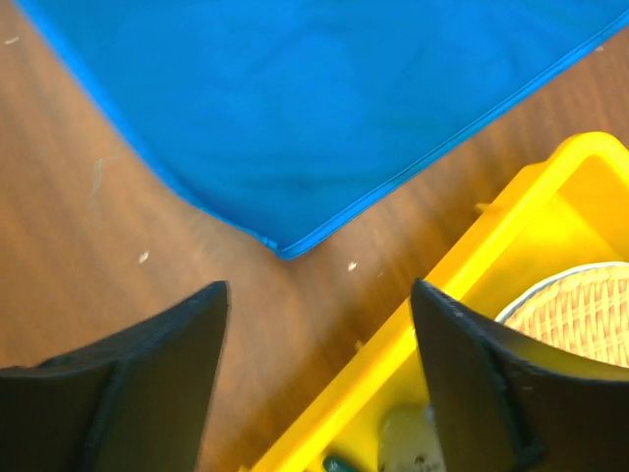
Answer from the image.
Operator: Which way should the gripper move sideways to get away from the yellow tray near (491, 256), left or right?
1: left 2: right
Robot: 1
Operator: Say the robot moves its gripper 100 millimeters forward in the direction it's pointing. Would the fingertips end up short of where they'd be level with the yellow tray near (491, 256)?
1: Yes 2: No
Robot: 2
Operator: gripper needs to line up with the woven basket near (580, 315). which way should it move sideways, left or right?
1: right 2: left
Robot: 1
Operator: Would a 20 millimeters advance of the gripper push its fingertips past the spot where they're even with the woven basket near (580, 315)?
1: No 2: Yes
Robot: 1
